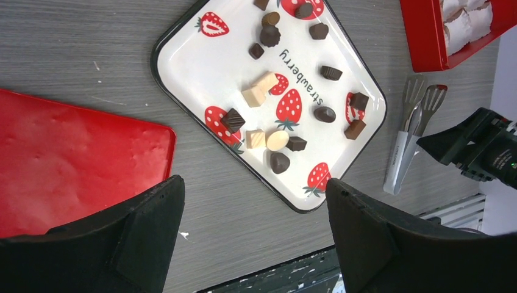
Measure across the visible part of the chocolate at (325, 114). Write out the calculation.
Real size ≈ 3.6 cm
Opposite edges: (313, 112), (335, 116)
Apparent size = √((335 − 313)² + (116 − 112)²) = 22 px
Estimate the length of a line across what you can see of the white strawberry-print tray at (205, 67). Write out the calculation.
Real size ≈ 26.2 cm
Opposite edges: (221, 143), (335, 18)
Apparent size = √((335 − 221)² + (143 − 18)²) = 169 px
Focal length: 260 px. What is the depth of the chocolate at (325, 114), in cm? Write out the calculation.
Distance = focal length × real size / apparent size = 260 × 3.6 / 22 = 42.5 cm
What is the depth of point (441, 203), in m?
0.648
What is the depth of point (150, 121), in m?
0.333
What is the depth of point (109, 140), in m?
0.316
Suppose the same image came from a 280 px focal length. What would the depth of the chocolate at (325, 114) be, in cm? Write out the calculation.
Distance = focal length × real size / apparent size = 280 × 3.6 / 22 = 45.8 cm
